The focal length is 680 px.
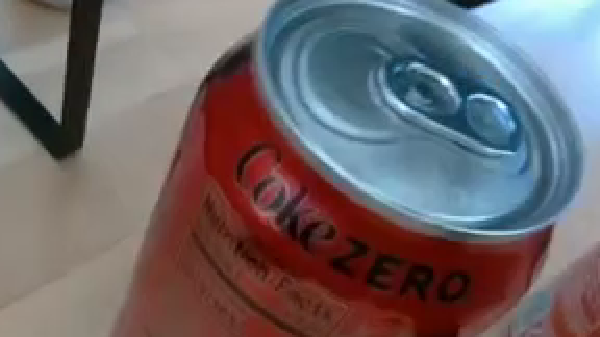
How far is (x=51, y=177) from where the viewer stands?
0.740 feet

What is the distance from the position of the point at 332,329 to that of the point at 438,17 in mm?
54

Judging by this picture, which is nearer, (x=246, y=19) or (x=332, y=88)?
(x=332, y=88)

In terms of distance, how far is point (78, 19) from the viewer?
189 mm

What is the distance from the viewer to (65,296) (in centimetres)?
19.9

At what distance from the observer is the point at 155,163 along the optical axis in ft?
0.811

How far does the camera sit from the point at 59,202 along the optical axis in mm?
221

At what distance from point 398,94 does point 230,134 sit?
0.025 metres

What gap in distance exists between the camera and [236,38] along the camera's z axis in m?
0.312

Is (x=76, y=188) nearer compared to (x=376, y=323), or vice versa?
(x=376, y=323)

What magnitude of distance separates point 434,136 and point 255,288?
0.109 feet

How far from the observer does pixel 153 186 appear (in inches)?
9.46

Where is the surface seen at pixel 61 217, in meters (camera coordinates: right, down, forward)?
(-0.080, 0.016, 0.217)

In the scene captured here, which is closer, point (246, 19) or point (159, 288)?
point (159, 288)

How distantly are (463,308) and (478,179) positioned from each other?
18mm

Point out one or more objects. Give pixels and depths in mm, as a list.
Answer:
- red Coke Zero can [336,231]: 92 mm

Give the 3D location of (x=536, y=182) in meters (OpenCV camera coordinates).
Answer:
(0.033, 0.002, 0.104)

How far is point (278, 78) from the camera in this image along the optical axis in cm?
9.7
